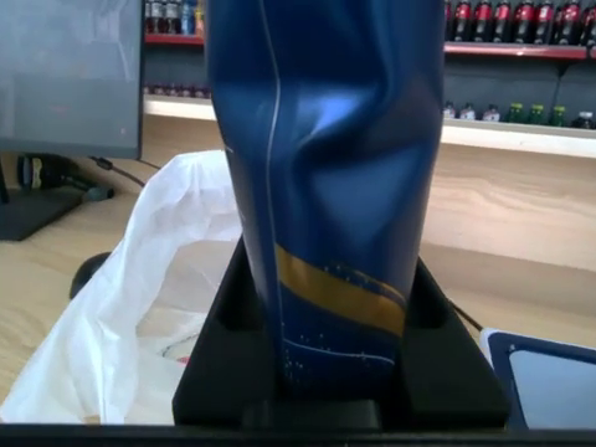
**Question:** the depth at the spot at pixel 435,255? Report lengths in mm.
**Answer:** around 551 mm

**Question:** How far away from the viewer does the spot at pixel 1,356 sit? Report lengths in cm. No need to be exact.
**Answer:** around 32 cm

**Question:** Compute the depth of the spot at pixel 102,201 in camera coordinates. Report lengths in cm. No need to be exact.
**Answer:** around 66 cm

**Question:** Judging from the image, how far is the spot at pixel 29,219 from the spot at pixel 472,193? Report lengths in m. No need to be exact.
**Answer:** around 0.61 m

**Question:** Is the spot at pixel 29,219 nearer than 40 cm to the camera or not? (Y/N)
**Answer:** N

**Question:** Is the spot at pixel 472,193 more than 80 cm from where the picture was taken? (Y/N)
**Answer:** N

